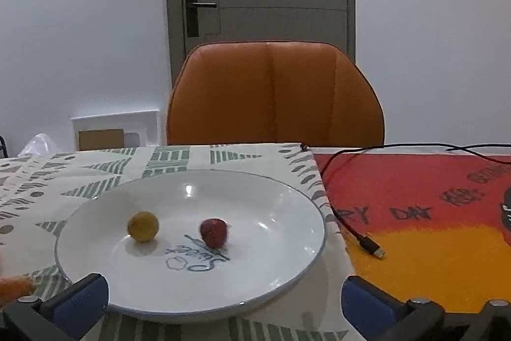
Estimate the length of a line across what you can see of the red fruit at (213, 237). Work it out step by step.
Real size ~ 2.5 cm
Endpoints: (213, 218), (213, 249)
Apparent size = 249 - 218 = 31 px
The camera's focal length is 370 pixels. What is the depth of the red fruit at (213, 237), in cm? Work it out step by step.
Distance from the camera = focal length * real size / apparent size = 370 * 2.5 / 31 = 29.8 cm
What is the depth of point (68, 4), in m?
1.510
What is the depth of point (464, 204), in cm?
36.2
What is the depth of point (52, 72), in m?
1.646
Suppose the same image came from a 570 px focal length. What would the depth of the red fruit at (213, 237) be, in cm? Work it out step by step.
Distance from the camera = focal length * real size / apparent size = 570 * 2.5 / 31 = 46.0 cm
